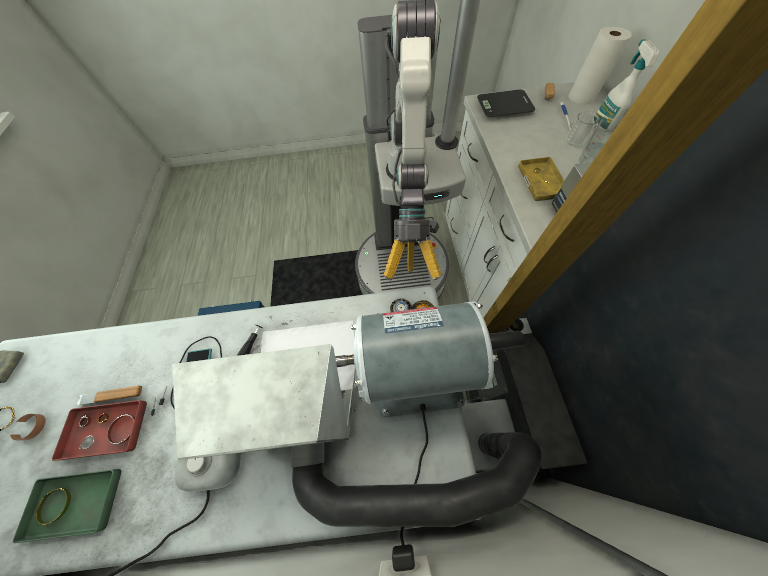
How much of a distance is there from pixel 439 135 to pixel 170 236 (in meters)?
2.21

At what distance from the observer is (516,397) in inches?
35.40

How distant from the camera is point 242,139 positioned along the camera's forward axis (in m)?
2.46

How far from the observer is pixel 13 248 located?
1421mm

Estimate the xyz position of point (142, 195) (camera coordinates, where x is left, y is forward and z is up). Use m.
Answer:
(1.936, 2.261, 0.741)

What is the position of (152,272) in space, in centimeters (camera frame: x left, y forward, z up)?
(170.4, 207.6, 11.4)

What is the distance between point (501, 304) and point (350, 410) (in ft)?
1.69

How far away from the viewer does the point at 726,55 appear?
277mm

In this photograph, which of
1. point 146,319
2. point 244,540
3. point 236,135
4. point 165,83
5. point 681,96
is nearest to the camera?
point 681,96

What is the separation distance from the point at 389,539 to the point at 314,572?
7.24 inches

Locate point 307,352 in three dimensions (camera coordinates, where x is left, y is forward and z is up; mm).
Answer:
(136, 503, -115)

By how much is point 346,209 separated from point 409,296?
5.151 feet

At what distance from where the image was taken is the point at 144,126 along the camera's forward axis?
227.9cm

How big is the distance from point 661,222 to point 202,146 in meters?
3.09

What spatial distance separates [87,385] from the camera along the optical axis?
0.80 m

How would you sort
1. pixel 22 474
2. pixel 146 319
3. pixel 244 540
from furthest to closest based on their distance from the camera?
1. pixel 146 319
2. pixel 22 474
3. pixel 244 540

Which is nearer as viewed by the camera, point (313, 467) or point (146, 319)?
point (313, 467)

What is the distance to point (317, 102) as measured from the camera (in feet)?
7.43

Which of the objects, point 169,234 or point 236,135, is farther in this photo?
point 236,135

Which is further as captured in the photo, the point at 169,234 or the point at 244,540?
the point at 169,234

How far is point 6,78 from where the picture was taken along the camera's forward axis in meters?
1.48

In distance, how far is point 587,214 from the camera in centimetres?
47.7

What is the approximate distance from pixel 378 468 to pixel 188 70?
2.72 metres
